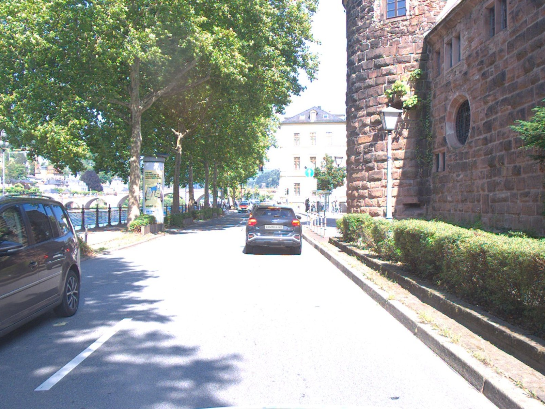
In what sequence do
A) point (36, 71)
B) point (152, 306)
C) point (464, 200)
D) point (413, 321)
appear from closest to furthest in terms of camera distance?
point (413, 321) → point (152, 306) → point (464, 200) → point (36, 71)

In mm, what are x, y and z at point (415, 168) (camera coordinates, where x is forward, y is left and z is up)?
(25693, -6674, 1588)

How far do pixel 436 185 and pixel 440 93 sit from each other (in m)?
3.91

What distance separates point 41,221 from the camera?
7175mm

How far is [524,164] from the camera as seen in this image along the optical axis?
1674 centimetres

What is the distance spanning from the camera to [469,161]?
2115cm

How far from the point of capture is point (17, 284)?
5.85 meters

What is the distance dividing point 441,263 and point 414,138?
18.5m

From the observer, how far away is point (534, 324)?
560 centimetres

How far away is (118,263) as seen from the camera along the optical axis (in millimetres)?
15250

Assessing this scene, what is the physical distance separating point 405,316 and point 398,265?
3.88m

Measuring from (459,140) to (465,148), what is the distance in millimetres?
1470

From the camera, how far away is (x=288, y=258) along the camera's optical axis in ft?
53.1

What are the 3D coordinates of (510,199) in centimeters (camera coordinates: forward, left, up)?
(1771, -769, 15)

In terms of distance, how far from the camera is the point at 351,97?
28271 mm

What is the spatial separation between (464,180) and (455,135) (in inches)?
102

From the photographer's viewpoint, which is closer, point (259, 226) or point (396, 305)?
point (396, 305)

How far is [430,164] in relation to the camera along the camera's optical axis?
25.5 m

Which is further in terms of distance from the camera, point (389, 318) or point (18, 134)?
point (18, 134)

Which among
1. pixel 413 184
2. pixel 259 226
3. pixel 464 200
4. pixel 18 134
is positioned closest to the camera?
pixel 259 226

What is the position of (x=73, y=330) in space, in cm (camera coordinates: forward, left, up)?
(680, 246, -148)

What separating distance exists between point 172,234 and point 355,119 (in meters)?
11.2

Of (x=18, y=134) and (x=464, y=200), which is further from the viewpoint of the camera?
(x=18, y=134)
